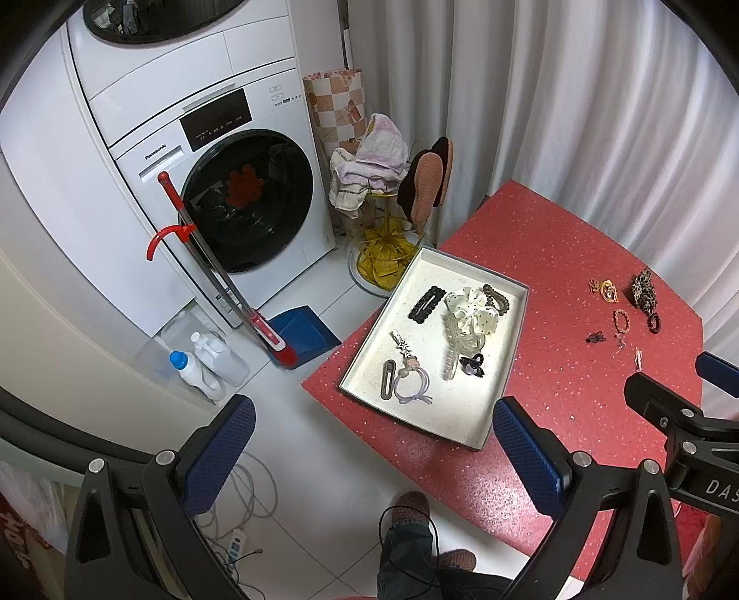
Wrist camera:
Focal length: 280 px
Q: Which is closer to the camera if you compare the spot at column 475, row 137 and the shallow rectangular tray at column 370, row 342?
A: the shallow rectangular tray at column 370, row 342
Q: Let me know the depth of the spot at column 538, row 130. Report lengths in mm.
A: 549mm
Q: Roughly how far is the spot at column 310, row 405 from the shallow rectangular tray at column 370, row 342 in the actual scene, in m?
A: 0.645m
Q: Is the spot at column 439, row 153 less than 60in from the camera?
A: yes
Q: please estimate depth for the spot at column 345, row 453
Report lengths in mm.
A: 878mm
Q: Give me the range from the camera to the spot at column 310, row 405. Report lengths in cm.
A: 96.8cm
